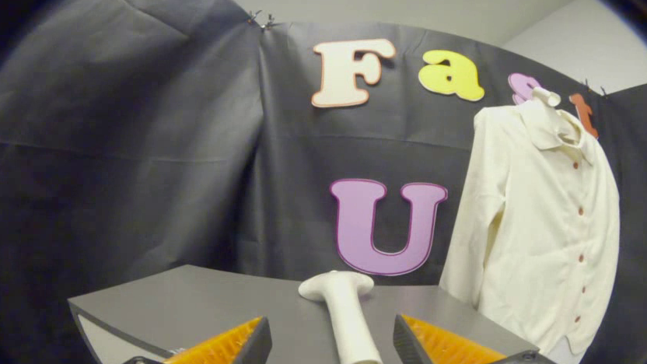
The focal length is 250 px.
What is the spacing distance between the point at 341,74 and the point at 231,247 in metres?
0.667

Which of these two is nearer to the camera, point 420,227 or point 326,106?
point 420,227

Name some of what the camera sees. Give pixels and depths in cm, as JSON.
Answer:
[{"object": "grey table", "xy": [200, 303], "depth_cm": 26.1}, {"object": "cream button-up shirt", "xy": [538, 226], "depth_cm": 28.2}]

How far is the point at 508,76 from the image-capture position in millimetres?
726

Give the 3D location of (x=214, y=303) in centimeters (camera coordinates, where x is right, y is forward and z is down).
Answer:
(-14.5, 27.1, 17.4)

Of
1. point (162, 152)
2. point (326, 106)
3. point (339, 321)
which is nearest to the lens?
point (339, 321)

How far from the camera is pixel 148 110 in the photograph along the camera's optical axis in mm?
418

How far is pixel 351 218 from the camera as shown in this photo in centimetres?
68.3

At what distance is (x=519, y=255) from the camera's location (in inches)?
10.75

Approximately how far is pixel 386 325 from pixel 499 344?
0.441 feet

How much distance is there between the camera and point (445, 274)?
0.383 m

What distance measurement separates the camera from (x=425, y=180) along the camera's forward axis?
646 mm

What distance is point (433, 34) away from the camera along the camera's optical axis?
2.595 feet

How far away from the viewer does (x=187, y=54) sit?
48.7 cm

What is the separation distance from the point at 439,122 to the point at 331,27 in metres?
0.592

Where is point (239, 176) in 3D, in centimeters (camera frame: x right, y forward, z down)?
(-20.9, 60.9, -1.8)

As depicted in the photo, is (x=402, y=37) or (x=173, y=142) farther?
(x=402, y=37)

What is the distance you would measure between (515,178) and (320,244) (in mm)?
535
